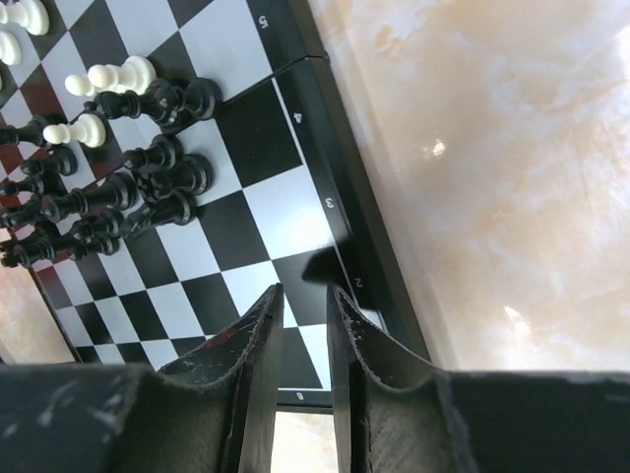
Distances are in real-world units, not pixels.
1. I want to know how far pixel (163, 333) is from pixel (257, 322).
about 16.9 centimetres
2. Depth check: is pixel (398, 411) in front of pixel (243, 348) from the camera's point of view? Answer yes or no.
yes
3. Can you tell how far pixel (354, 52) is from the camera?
about 13.3 centimetres
